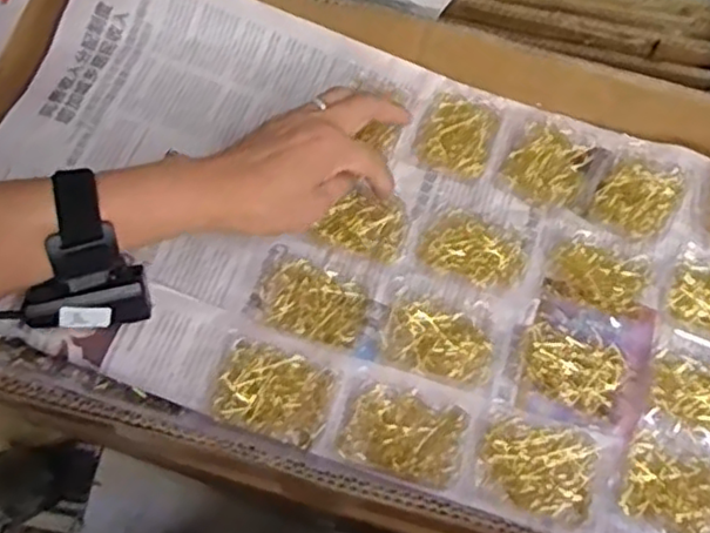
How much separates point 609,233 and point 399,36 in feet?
0.679

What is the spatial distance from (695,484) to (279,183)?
303mm

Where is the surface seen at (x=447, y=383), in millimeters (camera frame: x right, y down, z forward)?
(59, 74, 481)

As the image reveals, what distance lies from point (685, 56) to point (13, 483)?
98.2 centimetres

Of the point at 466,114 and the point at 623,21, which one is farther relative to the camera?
the point at 623,21

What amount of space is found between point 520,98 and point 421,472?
11.26 inches

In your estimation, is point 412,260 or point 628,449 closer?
point 628,449

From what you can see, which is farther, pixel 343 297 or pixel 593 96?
pixel 593 96

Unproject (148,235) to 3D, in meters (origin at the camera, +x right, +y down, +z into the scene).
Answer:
(-0.116, -0.018, 0.419)

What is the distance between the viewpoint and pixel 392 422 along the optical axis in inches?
17.88

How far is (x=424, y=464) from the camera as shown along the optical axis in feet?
1.457

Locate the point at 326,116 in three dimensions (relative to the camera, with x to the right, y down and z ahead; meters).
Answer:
(-0.017, -0.093, 0.457)

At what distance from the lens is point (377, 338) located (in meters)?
0.482

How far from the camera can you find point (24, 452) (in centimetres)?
105.4

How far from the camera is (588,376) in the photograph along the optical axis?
18.73 inches

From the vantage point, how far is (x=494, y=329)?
49.1 cm

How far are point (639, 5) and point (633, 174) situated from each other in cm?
19.2

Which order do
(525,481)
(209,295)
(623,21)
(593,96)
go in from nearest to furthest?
(525,481) < (209,295) < (593,96) < (623,21)

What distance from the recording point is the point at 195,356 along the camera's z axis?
0.469m

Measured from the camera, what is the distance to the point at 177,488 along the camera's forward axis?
1.079 m

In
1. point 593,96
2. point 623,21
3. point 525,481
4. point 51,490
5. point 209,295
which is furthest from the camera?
point 51,490

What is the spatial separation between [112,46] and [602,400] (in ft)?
1.396

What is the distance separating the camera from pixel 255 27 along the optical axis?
0.558 m
